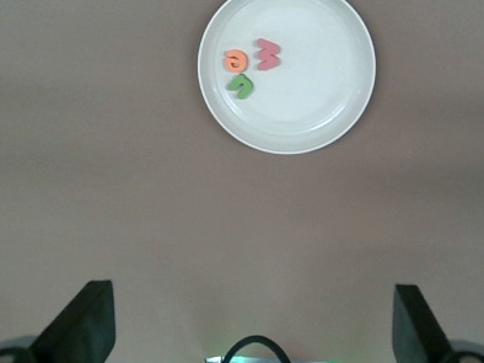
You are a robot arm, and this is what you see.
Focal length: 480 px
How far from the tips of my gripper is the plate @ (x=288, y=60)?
40.7 centimetres

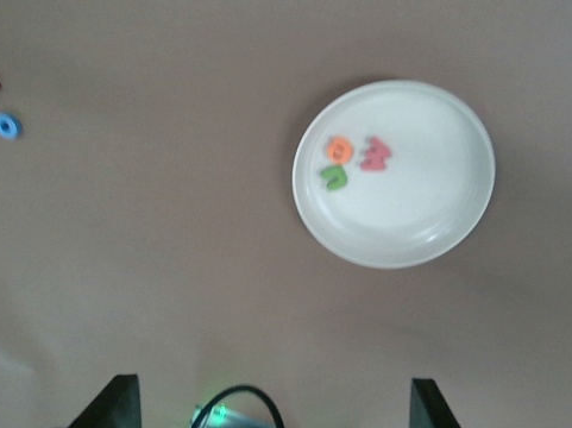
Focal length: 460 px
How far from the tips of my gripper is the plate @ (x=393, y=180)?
34.4 centimetres

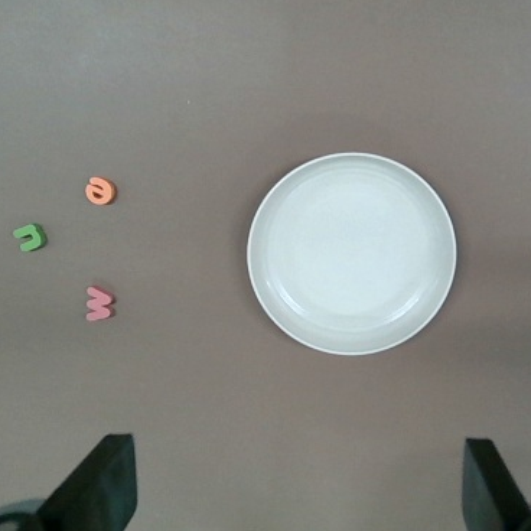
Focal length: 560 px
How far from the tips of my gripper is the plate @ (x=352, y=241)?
39.1 centimetres

